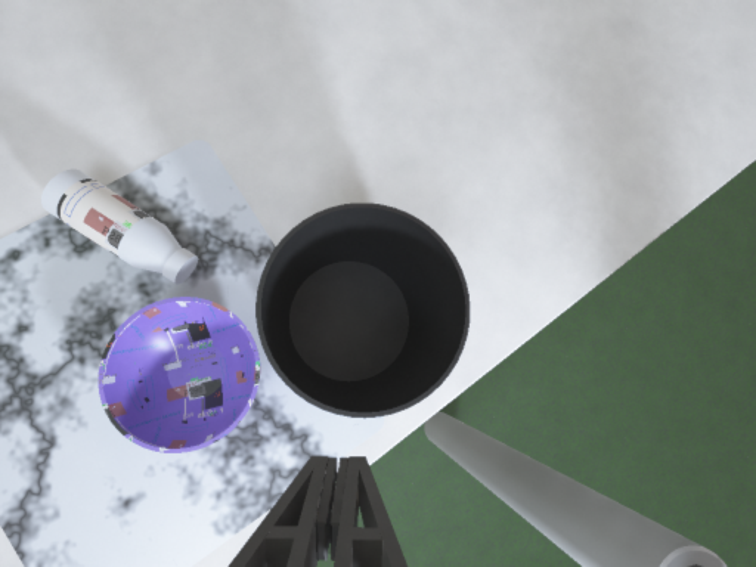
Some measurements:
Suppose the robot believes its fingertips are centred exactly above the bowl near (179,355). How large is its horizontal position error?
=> 114mm
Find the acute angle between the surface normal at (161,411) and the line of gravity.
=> 44 deg
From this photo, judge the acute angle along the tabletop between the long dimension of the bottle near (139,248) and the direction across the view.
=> 33 deg
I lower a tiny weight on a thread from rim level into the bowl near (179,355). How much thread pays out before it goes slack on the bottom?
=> 46mm
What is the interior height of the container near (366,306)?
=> 139mm
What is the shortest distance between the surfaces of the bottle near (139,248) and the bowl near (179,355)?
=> 21mm
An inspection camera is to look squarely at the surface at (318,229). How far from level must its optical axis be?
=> 2 deg
